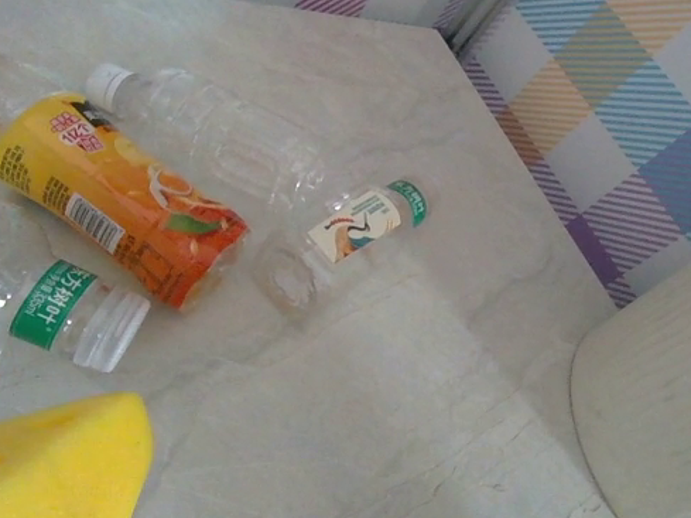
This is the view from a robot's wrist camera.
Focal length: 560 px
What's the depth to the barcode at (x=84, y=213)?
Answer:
289 mm
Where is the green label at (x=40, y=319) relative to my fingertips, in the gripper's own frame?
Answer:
Left 174 mm, down 81 mm, forward 135 mm
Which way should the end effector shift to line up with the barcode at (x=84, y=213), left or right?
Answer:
Left
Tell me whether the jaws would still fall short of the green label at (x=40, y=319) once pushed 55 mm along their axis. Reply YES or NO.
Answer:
YES
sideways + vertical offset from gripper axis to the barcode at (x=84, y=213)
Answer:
Left 179 mm, down 55 mm
